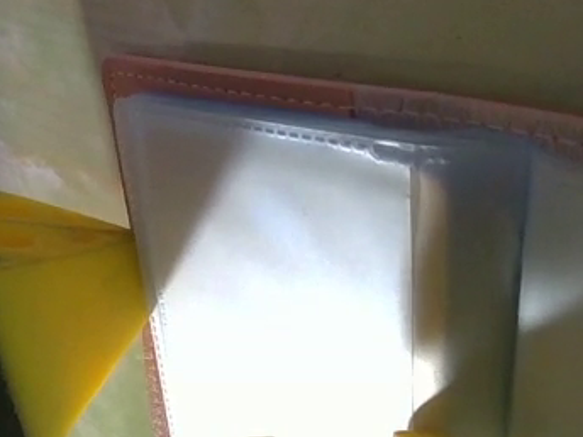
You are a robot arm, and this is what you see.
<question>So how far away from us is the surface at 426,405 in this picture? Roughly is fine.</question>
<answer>~94 mm</answer>
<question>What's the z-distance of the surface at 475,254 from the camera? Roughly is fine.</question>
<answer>~80 mm</answer>
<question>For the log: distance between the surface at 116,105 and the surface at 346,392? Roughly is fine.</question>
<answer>~68 mm</answer>
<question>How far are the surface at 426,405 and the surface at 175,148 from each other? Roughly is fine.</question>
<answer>~57 mm</answer>
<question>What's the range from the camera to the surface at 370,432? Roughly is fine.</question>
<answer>~105 mm</answer>
